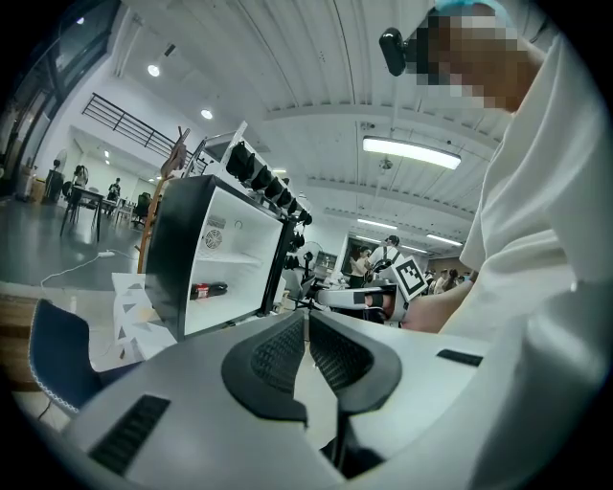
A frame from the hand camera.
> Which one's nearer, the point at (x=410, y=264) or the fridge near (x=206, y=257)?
The point at (x=410, y=264)
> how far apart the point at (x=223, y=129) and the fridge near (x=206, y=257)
3.142 meters
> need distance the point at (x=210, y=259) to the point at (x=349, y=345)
0.434 meters
